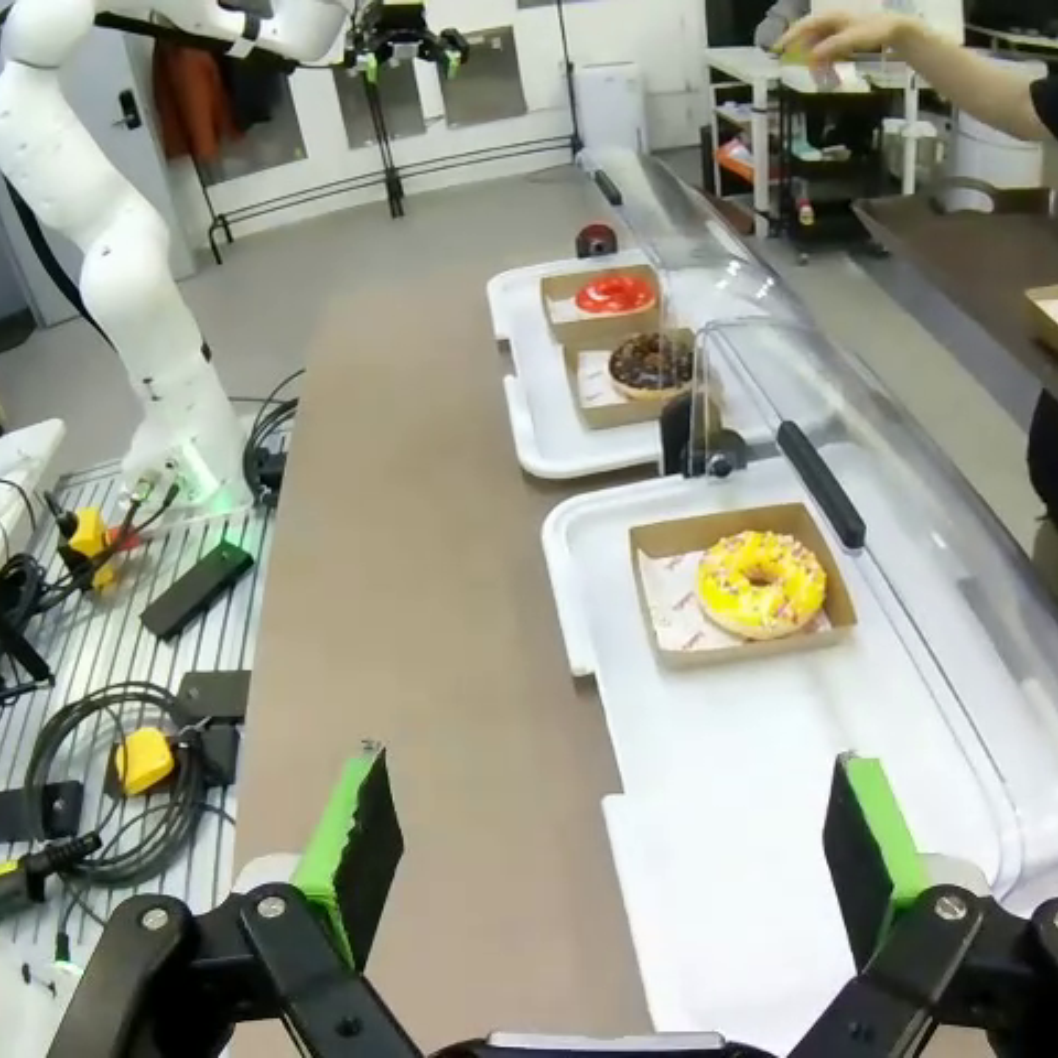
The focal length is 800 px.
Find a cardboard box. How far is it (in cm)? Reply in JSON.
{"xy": [655, 541], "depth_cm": 62.2}
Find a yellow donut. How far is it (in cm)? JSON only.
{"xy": [759, 578], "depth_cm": 57.6}
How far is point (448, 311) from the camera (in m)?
1.010
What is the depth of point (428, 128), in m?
3.850
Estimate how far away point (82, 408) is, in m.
2.872
